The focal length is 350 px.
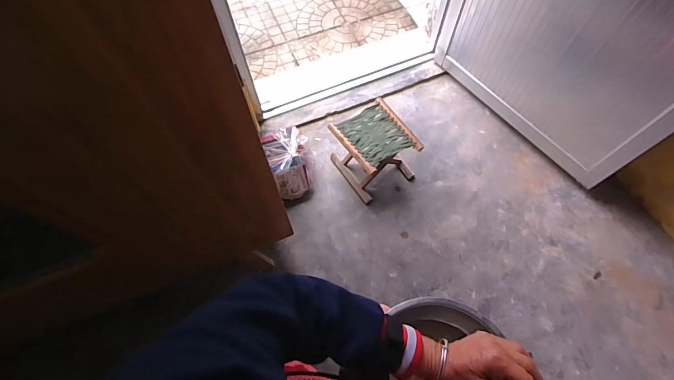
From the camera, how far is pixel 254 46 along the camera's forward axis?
212.3 centimetres

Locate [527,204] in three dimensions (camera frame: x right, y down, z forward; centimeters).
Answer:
(80.0, 6.2, 148.5)

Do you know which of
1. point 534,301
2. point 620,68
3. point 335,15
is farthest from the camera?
point 335,15

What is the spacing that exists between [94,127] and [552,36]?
4.584 ft

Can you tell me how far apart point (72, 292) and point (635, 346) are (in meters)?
1.995

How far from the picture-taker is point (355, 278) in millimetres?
1373

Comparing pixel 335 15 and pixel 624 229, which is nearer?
pixel 624 229

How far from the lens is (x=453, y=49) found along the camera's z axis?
5.289 ft

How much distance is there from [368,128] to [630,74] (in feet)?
2.833

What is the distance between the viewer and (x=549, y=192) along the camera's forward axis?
150.3cm

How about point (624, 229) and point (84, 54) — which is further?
point (624, 229)

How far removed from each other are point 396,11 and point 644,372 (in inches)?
83.13

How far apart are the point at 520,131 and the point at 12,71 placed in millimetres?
1652

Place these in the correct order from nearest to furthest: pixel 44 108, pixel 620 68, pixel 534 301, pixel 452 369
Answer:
1. pixel 452 369
2. pixel 44 108
3. pixel 620 68
4. pixel 534 301

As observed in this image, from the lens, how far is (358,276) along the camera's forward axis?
54.22 inches

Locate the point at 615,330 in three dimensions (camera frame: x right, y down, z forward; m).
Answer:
(1.001, 0.505, 1.274)

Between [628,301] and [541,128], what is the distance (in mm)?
722

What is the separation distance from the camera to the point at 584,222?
56.49 inches

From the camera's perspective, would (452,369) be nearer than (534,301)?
Yes

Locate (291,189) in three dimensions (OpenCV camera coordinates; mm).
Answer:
(-183, -1, 1440)

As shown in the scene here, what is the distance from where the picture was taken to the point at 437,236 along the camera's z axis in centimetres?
143.3

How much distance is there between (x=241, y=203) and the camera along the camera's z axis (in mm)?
888

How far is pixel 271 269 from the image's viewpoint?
4.541 feet
